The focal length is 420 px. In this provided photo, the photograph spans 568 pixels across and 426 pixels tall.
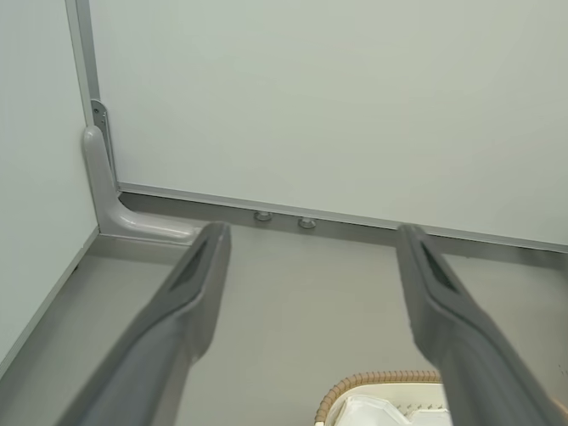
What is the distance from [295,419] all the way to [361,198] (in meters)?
0.428

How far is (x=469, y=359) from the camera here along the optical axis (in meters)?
0.070

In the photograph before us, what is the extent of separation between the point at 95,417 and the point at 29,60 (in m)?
0.534

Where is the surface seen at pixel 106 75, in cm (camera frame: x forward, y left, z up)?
(71.4, 29.5, 23.2)

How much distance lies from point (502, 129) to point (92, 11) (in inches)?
27.61

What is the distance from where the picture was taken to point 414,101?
69.7cm

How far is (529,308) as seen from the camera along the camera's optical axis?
2.564ft

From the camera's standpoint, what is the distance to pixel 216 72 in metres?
0.698

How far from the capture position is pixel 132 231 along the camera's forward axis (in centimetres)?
70.9

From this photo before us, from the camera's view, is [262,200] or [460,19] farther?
[262,200]

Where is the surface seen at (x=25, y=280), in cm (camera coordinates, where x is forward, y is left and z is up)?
(51.5, 32.3, -8.4)

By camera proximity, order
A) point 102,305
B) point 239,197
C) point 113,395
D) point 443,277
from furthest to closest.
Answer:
point 239,197
point 102,305
point 443,277
point 113,395

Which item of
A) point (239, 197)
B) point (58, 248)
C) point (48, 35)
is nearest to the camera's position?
point (48, 35)

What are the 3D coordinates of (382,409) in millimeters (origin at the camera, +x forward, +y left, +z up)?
(466, -118, -234)

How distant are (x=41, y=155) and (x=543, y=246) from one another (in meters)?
0.922

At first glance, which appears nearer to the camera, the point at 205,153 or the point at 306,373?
the point at 306,373

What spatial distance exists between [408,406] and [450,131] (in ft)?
1.558

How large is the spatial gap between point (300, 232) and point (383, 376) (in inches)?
19.16

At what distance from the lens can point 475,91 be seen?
67.9cm

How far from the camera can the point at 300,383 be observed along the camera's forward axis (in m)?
0.603

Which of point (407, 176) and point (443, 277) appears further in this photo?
point (407, 176)

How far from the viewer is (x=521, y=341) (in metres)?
0.710

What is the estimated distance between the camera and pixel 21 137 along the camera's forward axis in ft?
1.583
